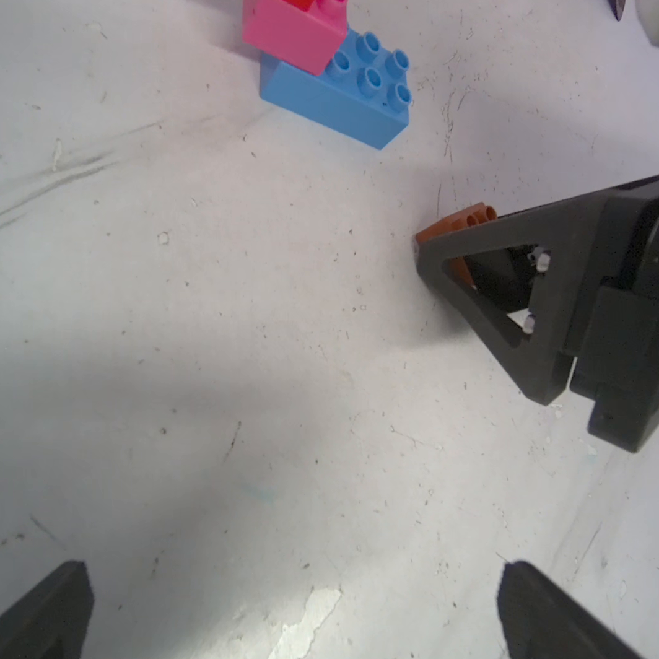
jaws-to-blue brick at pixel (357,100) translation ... 0.023 m to the right / 0.096 m up / 0.131 m forward
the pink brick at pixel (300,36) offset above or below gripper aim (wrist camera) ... 0.113 m up
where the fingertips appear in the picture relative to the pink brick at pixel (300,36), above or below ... below
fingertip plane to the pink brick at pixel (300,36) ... 0.109 m
